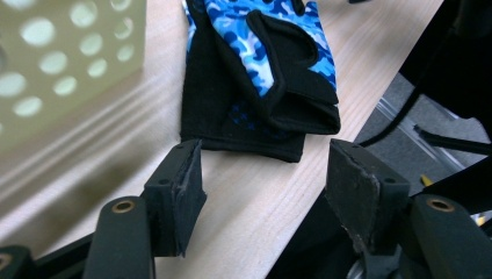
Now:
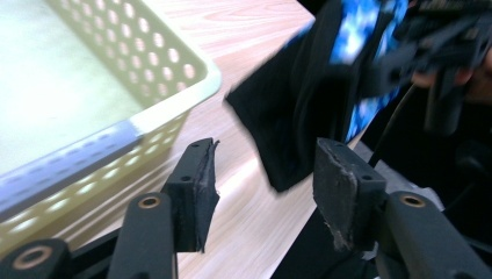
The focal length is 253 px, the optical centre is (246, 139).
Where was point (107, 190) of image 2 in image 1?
[44, 134]
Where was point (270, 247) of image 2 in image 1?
[289, 198]
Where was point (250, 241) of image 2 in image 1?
[259, 192]
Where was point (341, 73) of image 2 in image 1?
moved
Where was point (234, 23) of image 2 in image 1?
out of view
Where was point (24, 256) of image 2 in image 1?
on the gripper
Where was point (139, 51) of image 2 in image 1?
out of view
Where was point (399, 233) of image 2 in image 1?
on the gripper
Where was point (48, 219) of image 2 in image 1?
out of view
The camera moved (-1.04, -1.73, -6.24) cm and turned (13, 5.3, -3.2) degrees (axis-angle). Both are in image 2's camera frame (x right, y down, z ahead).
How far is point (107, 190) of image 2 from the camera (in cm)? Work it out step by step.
Match in image 1: (44, 134)
Lens distortion: small
Without the rotation = (44, 134) rotated by (-13, -5.3, 3.2) degrees = (-3, 181)
Disparity in x = -3 - 107 = -110 px
Pixels from centre = -3 - 246 = -249 px
Depth = (focal length × move right - pixels from centre × move ahead) / disparity = (253 × (-1.04) - (-249) × (-6.24)) / (-110) = (-263.12 - 1553.76) / (-110) = -1816.88 / (-110) = 16.5 cm
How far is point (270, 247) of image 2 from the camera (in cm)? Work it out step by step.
Match in image 1: (289, 198)
Lens distortion: small
Without the rotation = (289, 198) rotated by (-13, -5.3, 3.2) degrees = (262, 264)
Disparity in y = 264 - 247 = 17 px
Pixels from centre = 264 - 139 = 125 px
Depth = (focal length × move down - pixels from centre × move ahead) / disparity = (253 × (-1.73) - 125 × (-6.24)) / 17 = (-437.69 - (-780)) / 17 = 342.31 / 17 = 20.1 cm
